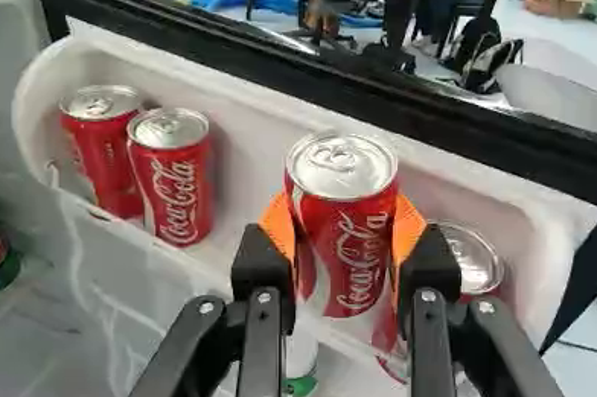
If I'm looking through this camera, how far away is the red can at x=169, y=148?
I'd say 0.242 metres.
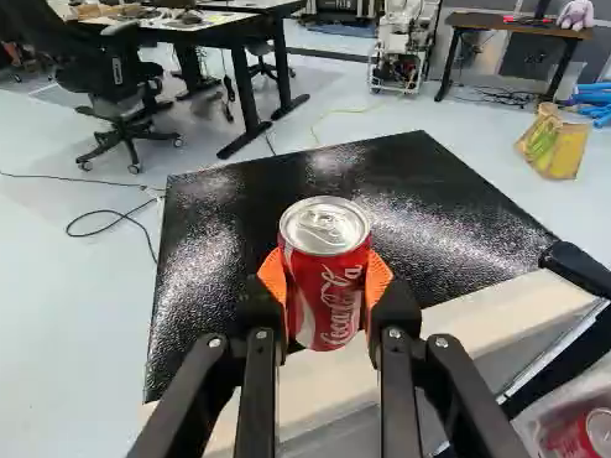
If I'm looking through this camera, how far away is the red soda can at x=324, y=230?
I'd say 0.172 metres.
